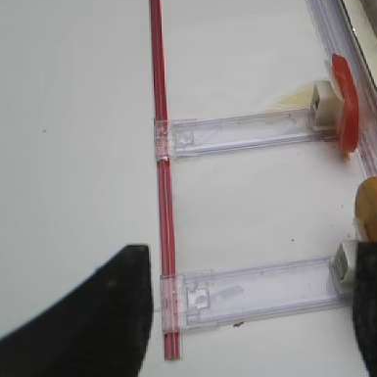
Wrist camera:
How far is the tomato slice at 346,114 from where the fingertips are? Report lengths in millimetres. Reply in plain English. From the fingertips, the distance to the tomato slice at 346,114 comes to 256 mm.
